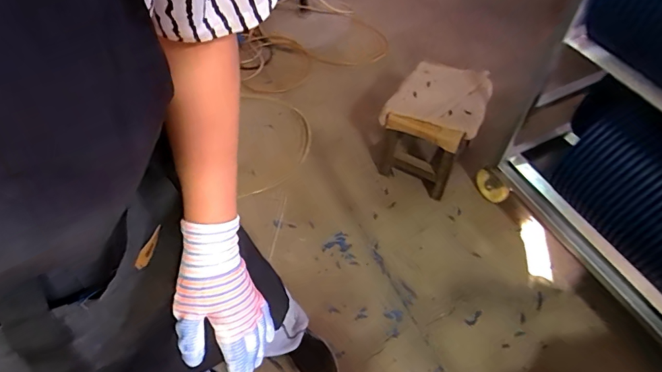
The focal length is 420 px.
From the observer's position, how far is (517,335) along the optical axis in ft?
3.659

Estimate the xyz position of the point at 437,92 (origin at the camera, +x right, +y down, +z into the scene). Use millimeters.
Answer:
(332, -292, 1323)

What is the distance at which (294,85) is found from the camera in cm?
180.3

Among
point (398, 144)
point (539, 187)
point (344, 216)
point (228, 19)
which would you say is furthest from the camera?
point (398, 144)

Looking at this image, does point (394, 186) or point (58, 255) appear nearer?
point (58, 255)

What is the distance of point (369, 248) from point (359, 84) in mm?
775

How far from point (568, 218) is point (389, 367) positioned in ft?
2.034

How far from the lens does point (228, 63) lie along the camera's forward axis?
374 mm

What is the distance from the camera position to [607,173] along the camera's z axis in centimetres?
105.4

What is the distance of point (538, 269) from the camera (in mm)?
1256

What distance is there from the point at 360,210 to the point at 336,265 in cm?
20.1

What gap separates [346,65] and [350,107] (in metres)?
0.306

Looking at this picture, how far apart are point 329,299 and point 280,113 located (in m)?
0.796

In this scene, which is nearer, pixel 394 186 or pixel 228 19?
pixel 228 19

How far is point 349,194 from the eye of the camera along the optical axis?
1413mm

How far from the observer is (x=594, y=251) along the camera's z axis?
42.33 inches

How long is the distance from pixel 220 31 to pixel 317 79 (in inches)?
60.41

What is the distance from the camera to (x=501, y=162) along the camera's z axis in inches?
51.41

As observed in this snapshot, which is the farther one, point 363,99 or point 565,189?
point 363,99

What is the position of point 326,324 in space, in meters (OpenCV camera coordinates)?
(-0.012, 0.377, 1.150)

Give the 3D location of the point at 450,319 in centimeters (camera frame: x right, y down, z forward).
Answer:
(32.4, 36.2, 114.3)

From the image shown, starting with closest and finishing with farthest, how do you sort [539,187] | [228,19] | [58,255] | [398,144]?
1. [58,255]
2. [228,19]
3. [539,187]
4. [398,144]

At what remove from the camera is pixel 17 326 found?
32.6 centimetres
